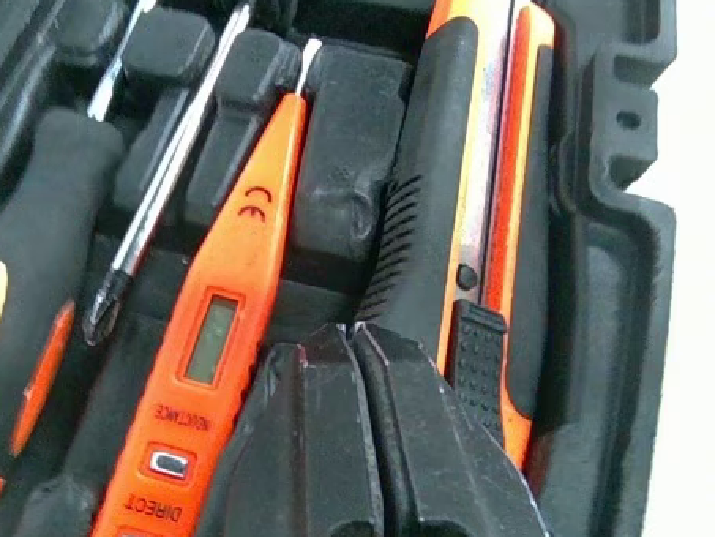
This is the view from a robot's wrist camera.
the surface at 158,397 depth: 10.3 centimeters
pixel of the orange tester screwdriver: 199,359
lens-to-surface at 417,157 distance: 12.4 centimeters
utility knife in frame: true
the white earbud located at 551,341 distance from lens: not visible
